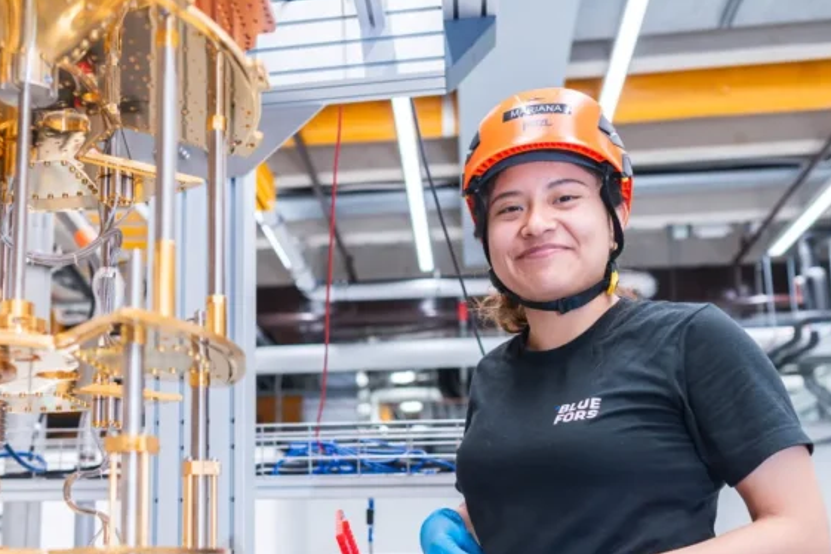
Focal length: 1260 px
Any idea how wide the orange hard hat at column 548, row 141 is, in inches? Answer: It measures about 9.1 inches.
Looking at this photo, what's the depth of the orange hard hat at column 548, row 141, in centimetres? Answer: Approximately 192.8 centimetres.
